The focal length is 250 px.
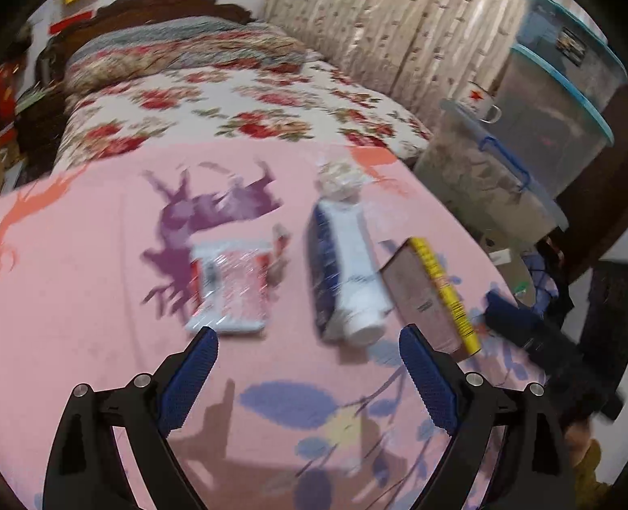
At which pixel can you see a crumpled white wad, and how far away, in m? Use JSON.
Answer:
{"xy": [338, 179], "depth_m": 0.307}

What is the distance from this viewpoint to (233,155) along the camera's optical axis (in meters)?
0.335

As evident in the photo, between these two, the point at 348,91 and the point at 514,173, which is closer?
the point at 514,173

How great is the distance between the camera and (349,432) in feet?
0.493

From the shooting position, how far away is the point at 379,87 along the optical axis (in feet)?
3.889

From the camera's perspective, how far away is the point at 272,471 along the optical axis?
0.116 metres

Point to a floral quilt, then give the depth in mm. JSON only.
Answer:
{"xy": [237, 102], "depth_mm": 646}

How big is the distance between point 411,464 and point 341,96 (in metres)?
1.286

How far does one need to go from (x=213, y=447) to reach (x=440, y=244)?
379 mm

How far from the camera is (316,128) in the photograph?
0.638m

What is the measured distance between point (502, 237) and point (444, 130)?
0.321 m

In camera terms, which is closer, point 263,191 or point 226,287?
point 226,287

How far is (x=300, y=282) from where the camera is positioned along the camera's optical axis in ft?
0.736

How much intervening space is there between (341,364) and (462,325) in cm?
10.7

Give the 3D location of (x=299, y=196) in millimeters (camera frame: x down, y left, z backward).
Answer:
(-74, 19, -309)

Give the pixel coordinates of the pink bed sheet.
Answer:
(95, 296)

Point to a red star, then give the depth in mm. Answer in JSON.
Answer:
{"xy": [475, 95], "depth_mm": 423}

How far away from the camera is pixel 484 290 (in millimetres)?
320

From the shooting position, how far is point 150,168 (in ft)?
0.868

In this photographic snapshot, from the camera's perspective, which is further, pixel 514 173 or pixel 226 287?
pixel 514 173

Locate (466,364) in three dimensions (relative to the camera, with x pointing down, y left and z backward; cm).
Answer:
(12.3, -17.5, -22.4)
